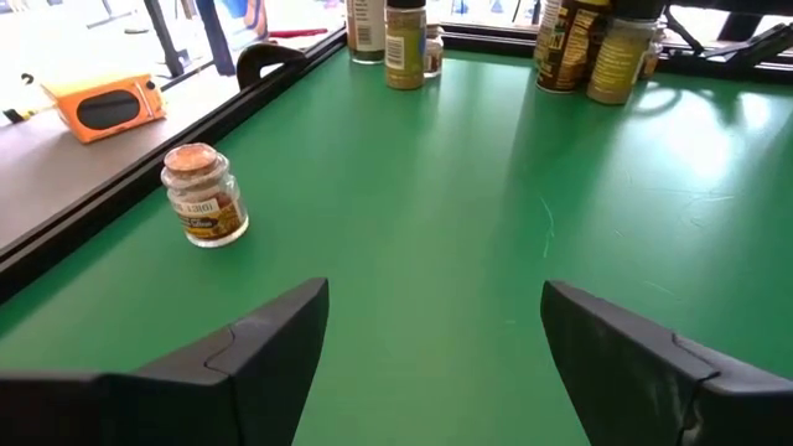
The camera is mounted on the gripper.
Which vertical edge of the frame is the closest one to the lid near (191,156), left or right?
left
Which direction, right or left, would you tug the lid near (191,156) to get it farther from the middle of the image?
left
